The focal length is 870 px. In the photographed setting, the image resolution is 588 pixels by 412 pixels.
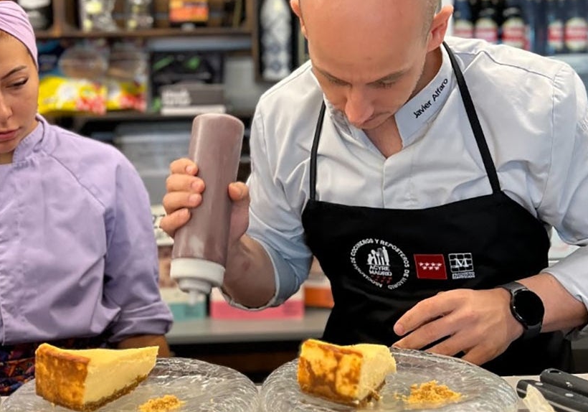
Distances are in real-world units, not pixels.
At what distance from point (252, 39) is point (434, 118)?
64.9 inches

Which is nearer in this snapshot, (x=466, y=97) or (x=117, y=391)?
(x=117, y=391)

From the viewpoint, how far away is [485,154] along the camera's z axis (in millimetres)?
1826

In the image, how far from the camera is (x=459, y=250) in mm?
1817

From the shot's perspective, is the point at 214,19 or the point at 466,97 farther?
the point at 214,19

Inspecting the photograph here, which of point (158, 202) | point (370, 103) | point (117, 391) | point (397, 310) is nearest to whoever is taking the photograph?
point (117, 391)

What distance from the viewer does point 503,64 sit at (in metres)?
1.89

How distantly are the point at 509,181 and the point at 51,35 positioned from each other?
2054 mm

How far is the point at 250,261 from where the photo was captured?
1.87 m

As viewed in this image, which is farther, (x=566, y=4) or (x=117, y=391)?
(x=566, y=4)

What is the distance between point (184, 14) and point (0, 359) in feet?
5.99

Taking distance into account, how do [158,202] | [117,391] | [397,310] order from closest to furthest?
1. [117,391]
2. [397,310]
3. [158,202]

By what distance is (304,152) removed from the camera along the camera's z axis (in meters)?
1.96

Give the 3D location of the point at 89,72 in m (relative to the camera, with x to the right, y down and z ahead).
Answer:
(-0.80, -0.52, 3.38)

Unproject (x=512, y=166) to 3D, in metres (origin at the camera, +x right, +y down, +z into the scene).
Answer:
(0.46, -0.08, 1.84)

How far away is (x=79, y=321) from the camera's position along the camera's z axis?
76.0 inches

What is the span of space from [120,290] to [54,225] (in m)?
0.23

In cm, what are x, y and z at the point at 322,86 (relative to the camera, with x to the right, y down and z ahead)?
(5, -22, 157)

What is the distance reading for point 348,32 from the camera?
145 cm

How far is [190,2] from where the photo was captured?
11.0ft

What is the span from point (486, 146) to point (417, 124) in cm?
15

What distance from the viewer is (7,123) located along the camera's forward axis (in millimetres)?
1866

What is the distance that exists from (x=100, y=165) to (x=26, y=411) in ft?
3.04
